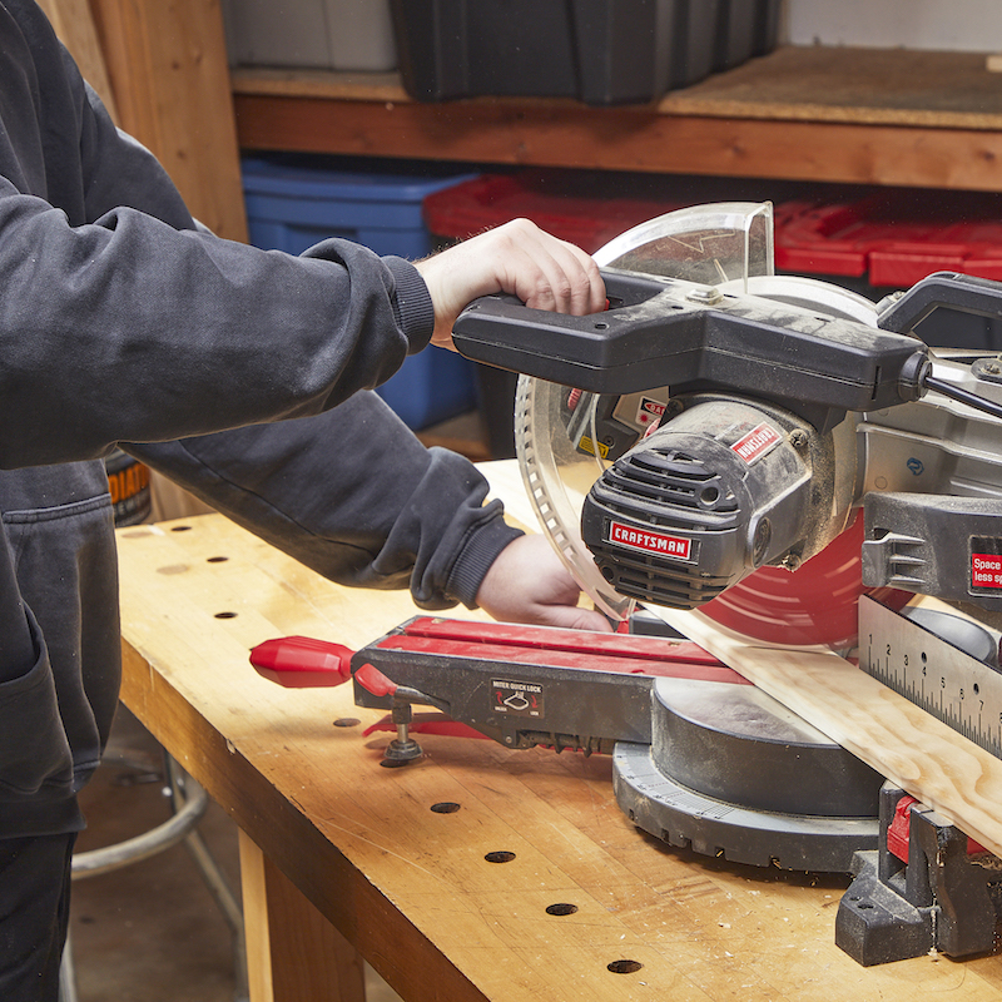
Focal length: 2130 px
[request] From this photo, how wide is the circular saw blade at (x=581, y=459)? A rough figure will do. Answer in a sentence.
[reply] My estimate is 1 ft.
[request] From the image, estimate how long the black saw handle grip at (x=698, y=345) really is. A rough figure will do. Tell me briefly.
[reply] Approximately 1 ft.
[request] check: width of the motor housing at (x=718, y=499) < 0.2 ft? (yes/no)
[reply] No
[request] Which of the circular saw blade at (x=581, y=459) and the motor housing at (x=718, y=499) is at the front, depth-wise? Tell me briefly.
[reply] Looks like the motor housing.
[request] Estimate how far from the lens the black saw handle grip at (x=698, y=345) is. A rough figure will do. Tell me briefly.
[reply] Somewhere near 4 ft.
